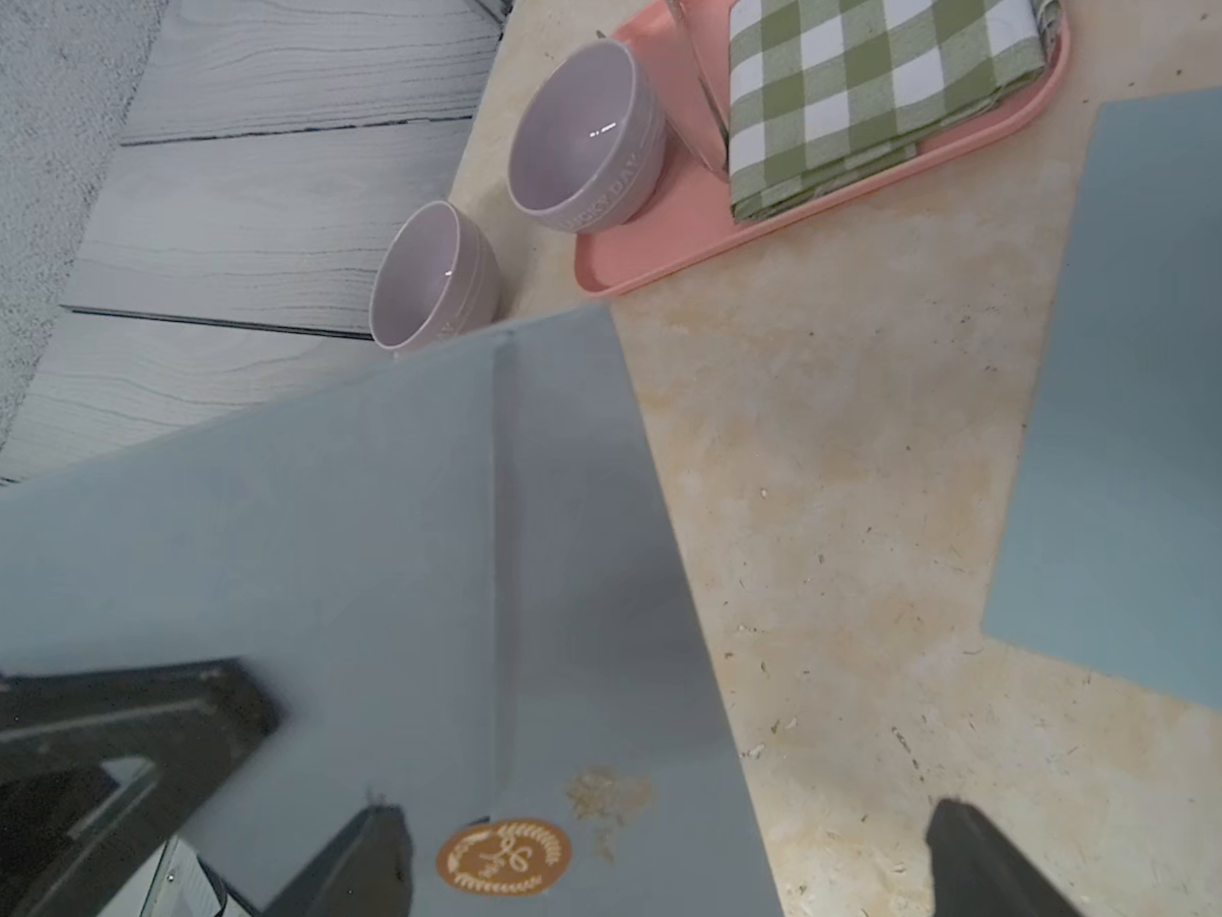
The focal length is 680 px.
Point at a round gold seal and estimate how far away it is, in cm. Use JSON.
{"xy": [503, 854], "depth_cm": 14.1}
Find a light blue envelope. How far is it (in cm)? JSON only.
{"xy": [1185, 415], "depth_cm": 24.9}
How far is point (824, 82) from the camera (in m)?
0.372
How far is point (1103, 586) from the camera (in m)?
0.250
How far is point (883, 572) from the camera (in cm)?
30.0
